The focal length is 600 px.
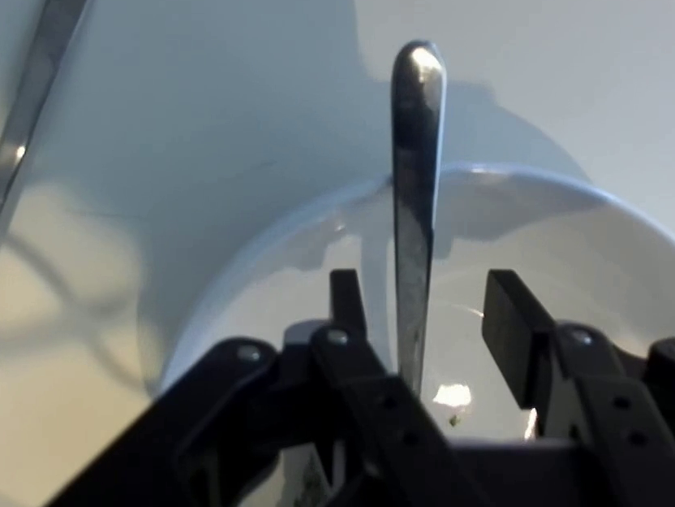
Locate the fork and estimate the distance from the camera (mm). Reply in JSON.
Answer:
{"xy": [4, 180], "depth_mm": 207}

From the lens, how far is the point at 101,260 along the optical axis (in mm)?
214

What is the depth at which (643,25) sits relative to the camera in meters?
0.212

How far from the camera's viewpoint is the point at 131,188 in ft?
0.691

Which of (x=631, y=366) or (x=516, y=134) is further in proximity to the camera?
(x=516, y=134)

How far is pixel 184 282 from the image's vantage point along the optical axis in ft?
0.713

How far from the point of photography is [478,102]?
213 mm

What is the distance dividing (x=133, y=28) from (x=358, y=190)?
0.316 feet

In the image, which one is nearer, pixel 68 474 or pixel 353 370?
pixel 353 370

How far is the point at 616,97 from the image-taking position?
0.216 metres

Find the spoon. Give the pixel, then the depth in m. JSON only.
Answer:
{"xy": [415, 151], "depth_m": 0.145}

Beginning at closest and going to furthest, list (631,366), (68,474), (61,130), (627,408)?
1. (627,408)
2. (631,366)
3. (61,130)
4. (68,474)

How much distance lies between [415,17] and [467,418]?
148 millimetres

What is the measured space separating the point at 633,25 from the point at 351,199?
0.379 ft

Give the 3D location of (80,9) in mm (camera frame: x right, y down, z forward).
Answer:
(-87, -83, 198)

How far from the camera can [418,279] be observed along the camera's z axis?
17.1cm

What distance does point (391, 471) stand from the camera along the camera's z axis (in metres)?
0.081

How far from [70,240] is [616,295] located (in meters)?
0.201

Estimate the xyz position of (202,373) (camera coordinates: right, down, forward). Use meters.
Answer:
(-0.026, 0.023, 0.112)
